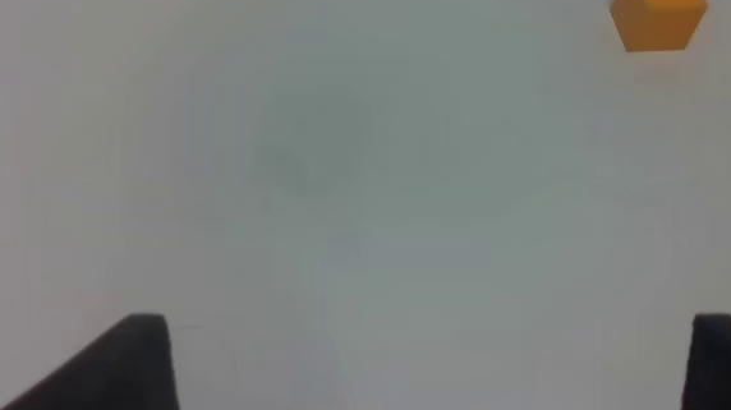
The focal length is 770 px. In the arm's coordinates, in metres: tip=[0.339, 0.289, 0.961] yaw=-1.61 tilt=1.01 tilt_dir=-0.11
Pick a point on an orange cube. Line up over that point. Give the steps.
Orange cube: at (660, 4)
Going straight down, the gripper lands: below the image
Error right in the image ≈ 0.167 m
Error up in the image ≈ 0.292 m
Image right, in the arm's axes = (cos(yaw), sin(yaw)) = (cos(-1.61), sin(-1.61)) = (-0.039, -0.999)
Image up, in the arm's axes = (-sin(yaw), cos(yaw)) = (0.999, -0.039)
Move = error right · image right + error up · image up = 0.167 · (-0.039, -0.999) + 0.292 · (0.999, -0.039) = (0.285, -0.178) m
Target = tip + move = (0.339, 0.289) + (0.285, -0.178) = (0.624, 0.111) m
Distance to move = √(0.285² + (-0.178)²) = 0.336 m
Lined up before the move (within 0.02 m)? 0.336 ≥ 0.02, so no
